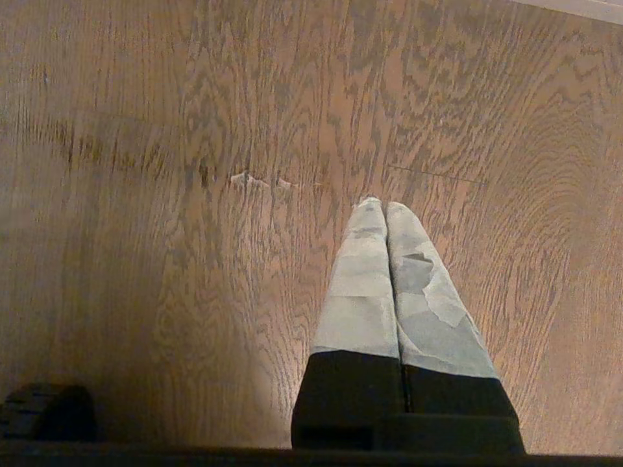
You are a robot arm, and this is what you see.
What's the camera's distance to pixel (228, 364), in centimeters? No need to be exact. ~60 cm
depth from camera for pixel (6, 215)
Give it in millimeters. ~577 mm
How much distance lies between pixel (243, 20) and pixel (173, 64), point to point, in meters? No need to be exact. ~0.10 m
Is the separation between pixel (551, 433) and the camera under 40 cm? no
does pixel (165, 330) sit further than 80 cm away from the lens no
